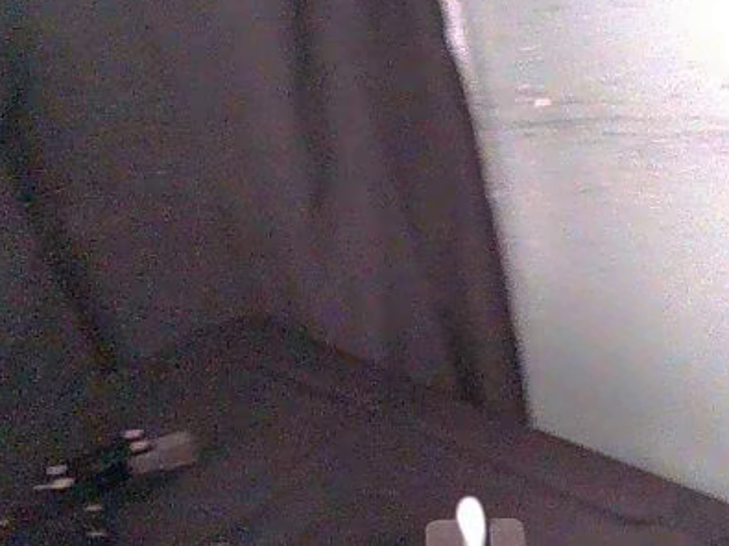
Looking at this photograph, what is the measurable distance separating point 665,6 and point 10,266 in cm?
67.9

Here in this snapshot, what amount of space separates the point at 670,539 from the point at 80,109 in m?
0.660

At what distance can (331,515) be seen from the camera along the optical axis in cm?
51.9

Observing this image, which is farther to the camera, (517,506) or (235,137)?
(235,137)

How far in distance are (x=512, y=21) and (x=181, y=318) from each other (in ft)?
1.654

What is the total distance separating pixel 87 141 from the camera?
0.766 meters

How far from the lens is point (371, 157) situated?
2.836ft

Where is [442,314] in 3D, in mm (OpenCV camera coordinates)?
(101, 54, 939)

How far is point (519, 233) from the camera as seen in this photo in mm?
894

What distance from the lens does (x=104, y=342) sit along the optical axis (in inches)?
32.72

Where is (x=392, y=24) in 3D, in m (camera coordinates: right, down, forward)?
(0.032, -0.277, 0.807)

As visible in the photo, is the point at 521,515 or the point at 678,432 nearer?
the point at 521,515

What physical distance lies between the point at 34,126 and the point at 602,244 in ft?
1.983

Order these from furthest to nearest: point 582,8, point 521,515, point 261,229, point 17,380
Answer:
point 261,229 → point 17,380 → point 582,8 → point 521,515

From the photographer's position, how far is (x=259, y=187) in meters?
0.853

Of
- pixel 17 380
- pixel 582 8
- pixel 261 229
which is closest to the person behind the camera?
pixel 582 8

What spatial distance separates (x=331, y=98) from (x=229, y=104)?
0.113m

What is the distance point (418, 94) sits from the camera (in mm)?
832

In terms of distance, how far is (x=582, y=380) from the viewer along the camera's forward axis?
0.907 m

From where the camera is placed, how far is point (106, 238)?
80.3cm

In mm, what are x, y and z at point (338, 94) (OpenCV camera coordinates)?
(-28, -203, 832)

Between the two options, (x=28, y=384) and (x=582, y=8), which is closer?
(x=582, y=8)

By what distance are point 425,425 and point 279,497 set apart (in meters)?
0.126
